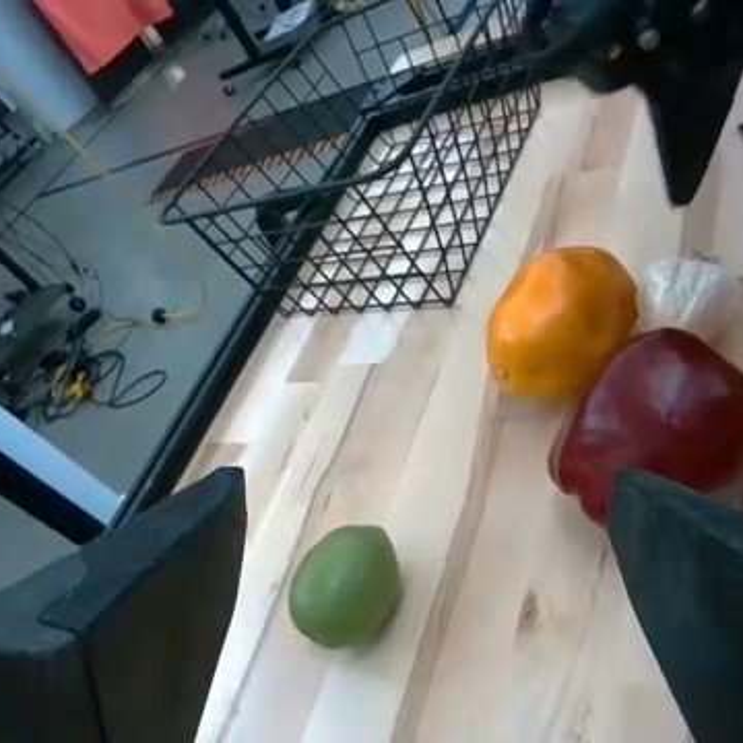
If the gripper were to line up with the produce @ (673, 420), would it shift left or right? Right
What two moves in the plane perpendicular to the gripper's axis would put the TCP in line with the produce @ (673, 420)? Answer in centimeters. 10.1 centimeters to the right, 4.3 centimeters down
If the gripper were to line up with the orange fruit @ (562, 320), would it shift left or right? Right
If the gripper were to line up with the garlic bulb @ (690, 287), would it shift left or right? Right
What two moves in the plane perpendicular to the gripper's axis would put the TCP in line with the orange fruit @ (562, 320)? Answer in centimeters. 8.2 centimeters to the right, 2.9 centimeters down
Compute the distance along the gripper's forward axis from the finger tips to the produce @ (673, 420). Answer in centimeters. Around 12.8 centimeters
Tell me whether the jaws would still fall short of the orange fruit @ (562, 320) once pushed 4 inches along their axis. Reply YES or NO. YES
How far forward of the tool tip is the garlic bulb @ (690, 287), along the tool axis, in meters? Around 0.215 meters
